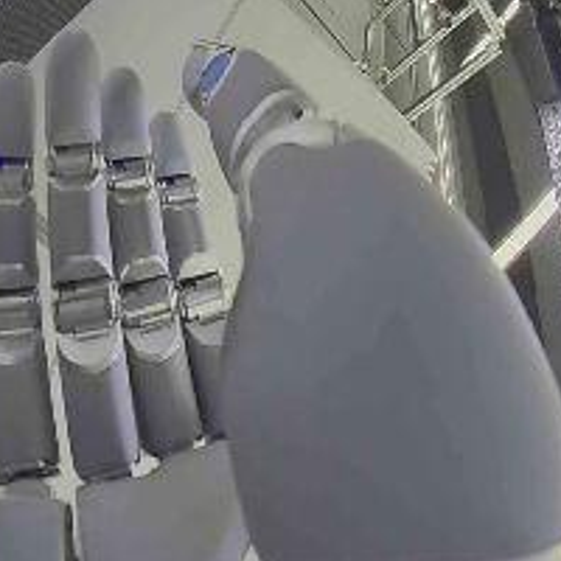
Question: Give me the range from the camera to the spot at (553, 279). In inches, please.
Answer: 88 inches

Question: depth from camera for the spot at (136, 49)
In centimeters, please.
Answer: 109 centimeters

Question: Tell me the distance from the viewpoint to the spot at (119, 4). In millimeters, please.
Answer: 997 millimeters

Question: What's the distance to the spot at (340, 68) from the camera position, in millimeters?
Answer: 1397 millimeters

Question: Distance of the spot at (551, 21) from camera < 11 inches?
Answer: nope

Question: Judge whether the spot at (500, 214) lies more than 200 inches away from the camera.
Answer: nope

